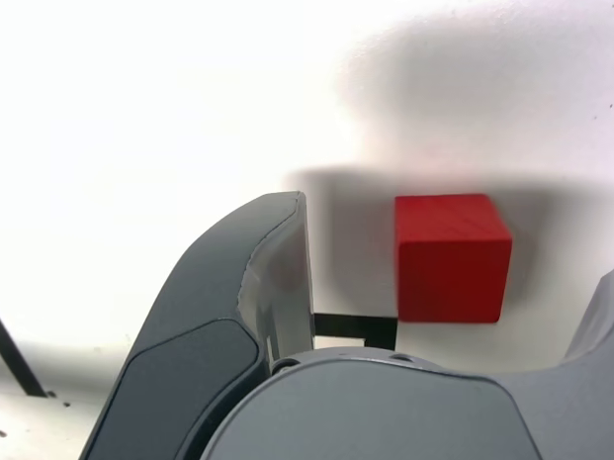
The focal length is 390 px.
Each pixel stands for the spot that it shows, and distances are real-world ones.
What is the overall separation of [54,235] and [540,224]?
0.254 meters

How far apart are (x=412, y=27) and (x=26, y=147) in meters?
0.191

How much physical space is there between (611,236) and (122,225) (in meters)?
0.238

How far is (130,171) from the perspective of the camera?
19.0 centimetres

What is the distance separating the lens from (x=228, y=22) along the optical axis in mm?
150

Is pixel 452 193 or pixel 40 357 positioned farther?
pixel 40 357

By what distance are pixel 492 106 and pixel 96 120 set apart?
174mm

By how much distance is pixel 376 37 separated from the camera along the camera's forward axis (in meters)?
0.146

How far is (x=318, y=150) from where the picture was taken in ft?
0.561

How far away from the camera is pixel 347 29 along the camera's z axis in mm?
146

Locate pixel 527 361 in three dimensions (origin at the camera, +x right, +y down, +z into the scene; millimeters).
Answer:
(123, 73, 215)

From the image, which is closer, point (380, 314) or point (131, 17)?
point (131, 17)

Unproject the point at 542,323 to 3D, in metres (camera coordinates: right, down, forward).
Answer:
(0.122, 0.049, 0.200)

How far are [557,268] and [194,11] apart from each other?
196 mm

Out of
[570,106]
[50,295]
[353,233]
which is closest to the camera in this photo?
[570,106]

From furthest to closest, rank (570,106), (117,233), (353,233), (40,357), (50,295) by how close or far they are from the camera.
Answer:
1. (40,357)
2. (50,295)
3. (117,233)
4. (353,233)
5. (570,106)

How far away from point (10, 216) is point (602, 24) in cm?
29.0

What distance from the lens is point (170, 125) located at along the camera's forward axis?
0.175 metres

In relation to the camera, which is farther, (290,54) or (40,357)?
(40,357)

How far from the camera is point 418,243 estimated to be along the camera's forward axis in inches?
5.80

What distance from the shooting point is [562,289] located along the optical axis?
0.189 meters

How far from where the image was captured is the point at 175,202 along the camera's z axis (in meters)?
0.195

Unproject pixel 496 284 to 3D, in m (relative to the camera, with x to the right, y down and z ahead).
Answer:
(0.075, 0.021, 0.152)
